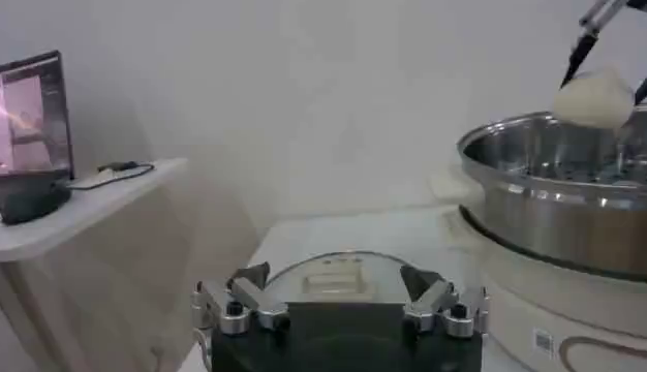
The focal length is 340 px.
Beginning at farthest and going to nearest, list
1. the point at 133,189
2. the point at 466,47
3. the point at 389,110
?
1. the point at 389,110
2. the point at 466,47
3. the point at 133,189

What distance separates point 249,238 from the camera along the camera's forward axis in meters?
0.907

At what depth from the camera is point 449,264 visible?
555mm

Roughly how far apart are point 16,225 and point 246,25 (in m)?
0.530

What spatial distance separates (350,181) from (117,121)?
0.610m

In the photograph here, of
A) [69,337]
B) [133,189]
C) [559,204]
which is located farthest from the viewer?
[69,337]

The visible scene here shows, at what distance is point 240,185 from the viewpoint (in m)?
0.852

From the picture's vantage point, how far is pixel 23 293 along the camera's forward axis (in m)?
1.215

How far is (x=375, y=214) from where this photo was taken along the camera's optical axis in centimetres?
77.7

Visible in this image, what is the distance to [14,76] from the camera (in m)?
0.759

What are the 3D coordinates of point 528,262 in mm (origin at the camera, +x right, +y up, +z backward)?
(181, -68, -300)

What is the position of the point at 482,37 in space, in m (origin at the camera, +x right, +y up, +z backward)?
(0.289, 0.271, -0.622)

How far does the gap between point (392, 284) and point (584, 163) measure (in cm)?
30.8

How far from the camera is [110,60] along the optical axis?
79.6 cm

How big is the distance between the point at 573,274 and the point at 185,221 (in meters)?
0.878

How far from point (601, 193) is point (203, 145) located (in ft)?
2.544

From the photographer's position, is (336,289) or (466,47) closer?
(336,289)

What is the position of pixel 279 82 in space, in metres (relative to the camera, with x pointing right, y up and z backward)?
(-0.095, 0.224, -0.734)

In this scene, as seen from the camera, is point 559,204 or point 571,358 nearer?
point 559,204

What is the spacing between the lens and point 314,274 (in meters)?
0.493

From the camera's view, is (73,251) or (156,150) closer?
(156,150)

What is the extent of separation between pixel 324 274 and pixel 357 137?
0.351 meters

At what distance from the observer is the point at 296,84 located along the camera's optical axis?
0.728m
